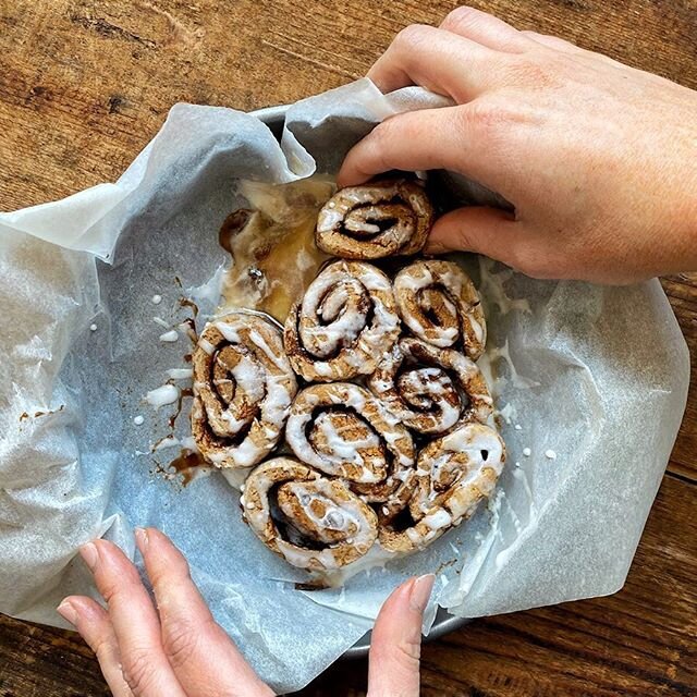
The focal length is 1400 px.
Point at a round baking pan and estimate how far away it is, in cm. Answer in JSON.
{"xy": [443, 615], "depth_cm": 58.2}
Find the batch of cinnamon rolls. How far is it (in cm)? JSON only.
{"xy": [355, 392], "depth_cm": 58.5}
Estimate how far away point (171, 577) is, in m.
0.55
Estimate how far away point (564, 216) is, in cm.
52.2
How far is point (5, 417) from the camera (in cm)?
55.0
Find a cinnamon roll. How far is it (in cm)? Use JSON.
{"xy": [240, 390], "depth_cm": 58.7}
